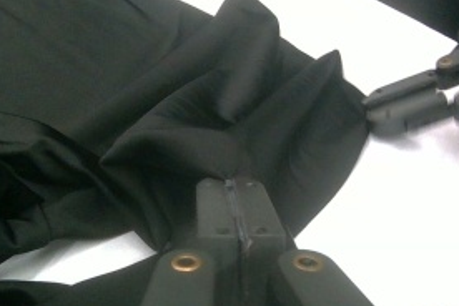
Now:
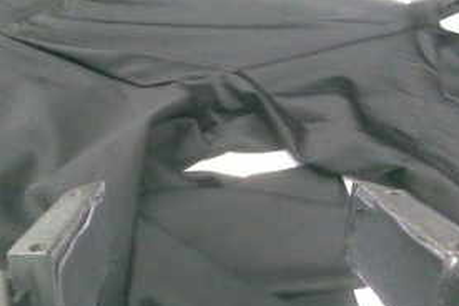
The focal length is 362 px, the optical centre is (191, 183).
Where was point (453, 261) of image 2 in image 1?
on the gripper
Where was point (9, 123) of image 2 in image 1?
out of view
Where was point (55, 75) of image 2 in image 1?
out of view
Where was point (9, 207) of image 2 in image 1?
out of view
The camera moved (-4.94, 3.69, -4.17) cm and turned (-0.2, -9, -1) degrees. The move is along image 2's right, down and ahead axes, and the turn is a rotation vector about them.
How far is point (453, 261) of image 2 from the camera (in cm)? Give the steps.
In image 1: it moves with the camera, so can't triangulate
Estimated depth ≈ 6.5 cm
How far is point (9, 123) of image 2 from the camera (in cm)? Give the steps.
In image 1: out of view, so can't triangulate
Estimated depth ≈ 19.2 cm
